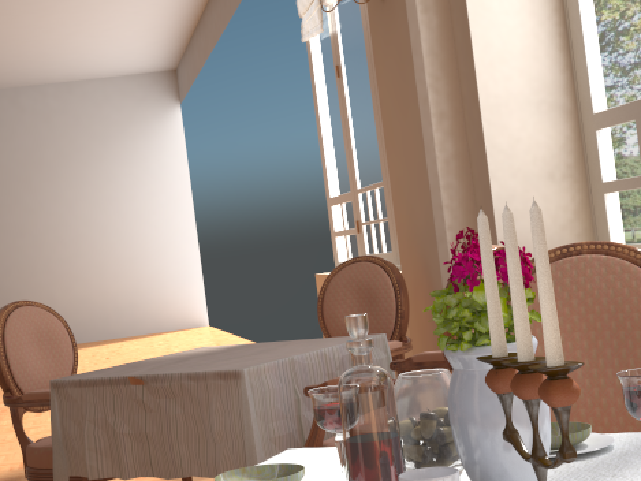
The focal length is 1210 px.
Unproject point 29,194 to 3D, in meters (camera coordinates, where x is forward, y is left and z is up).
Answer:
(18.16, 4.42, 0.70)

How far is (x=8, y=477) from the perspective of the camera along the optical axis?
244 inches

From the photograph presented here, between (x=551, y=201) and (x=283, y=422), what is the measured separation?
4.65 feet

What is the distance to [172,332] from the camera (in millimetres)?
18015

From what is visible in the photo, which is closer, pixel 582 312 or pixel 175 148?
pixel 582 312

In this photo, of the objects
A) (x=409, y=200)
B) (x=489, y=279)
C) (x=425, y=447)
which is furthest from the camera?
(x=409, y=200)

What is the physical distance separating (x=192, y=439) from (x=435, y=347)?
4.72 feet

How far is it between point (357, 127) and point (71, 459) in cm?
414

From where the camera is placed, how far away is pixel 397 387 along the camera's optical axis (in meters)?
1.44

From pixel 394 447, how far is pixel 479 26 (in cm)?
314

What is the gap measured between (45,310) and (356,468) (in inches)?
130

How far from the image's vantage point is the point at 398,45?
181 inches

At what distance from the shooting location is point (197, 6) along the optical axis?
14286 millimetres

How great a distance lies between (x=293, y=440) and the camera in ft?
11.4

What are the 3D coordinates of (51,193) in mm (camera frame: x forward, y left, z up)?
(18233, 4103, 720)

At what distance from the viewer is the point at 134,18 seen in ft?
47.4

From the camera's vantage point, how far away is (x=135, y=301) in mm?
18432

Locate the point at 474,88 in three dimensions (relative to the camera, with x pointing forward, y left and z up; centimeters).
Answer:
(429, -54, 53)

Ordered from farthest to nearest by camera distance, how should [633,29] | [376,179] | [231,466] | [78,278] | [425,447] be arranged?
1. [78,278]
2. [376,179]
3. [633,29]
4. [231,466]
5. [425,447]

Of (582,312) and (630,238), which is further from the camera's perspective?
(630,238)

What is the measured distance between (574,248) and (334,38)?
565 cm

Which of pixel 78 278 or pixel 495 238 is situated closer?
pixel 495 238

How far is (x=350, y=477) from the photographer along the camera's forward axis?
133 cm
